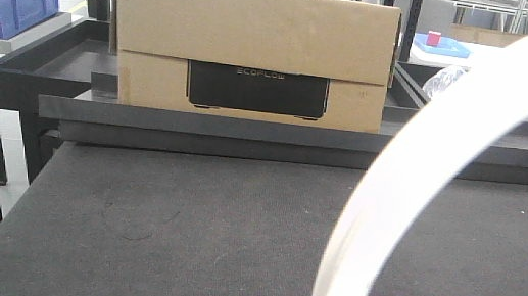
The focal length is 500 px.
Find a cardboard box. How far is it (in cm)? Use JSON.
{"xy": [255, 49], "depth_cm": 83.9}
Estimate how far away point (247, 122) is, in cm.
86.9
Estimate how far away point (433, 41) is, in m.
2.256
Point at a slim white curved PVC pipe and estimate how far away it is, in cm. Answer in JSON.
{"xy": [429, 150], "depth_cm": 8.5}
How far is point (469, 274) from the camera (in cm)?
71.1
